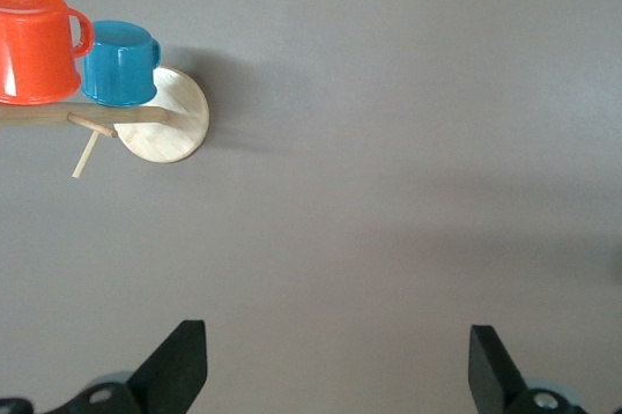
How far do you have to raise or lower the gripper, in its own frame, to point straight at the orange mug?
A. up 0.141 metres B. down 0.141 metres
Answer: A
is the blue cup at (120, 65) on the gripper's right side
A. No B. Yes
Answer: A
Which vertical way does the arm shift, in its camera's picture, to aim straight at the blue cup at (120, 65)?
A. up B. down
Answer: A
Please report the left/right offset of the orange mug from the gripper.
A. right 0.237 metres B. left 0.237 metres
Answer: B
